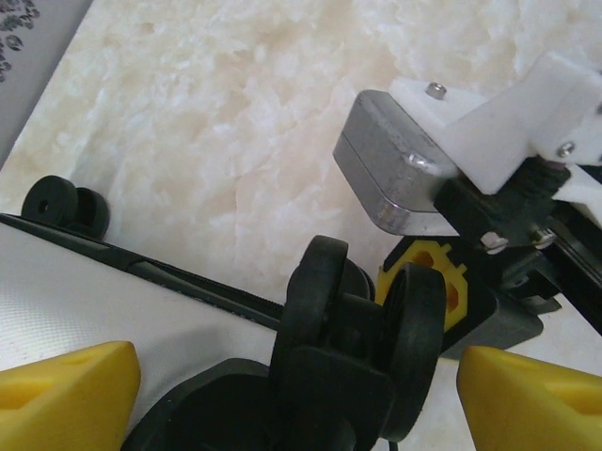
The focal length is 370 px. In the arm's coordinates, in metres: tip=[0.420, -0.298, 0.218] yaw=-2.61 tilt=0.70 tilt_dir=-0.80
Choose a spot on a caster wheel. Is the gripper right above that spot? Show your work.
Caster wheel: at (324, 301)
Spot straight below the gripper: (301, 361)
Error right in the image ≈ 0.006 m
Error up in the image ≈ 0.016 m
Image right, in the arm's axes = (cos(yaw), sin(yaw)) = (cos(-2.61), sin(-2.61)) = (-0.862, -0.507)
Image up, in the arm's axes = (-sin(yaw), cos(yaw)) = (0.507, -0.862)
Move = error right × image right + error up × image up = 0.006 × (-0.862, -0.507) + 0.016 × (0.507, -0.862) = (0.003, -0.017) m
Goal = tip + move = (0.420, -0.298) + (0.003, -0.017) = (0.423, -0.315) m
Length of the move = √(0.003² + (-0.017)²) = 0.017 m
Lined up (within 0.02 m)? 0.017 < 0.02, so yes
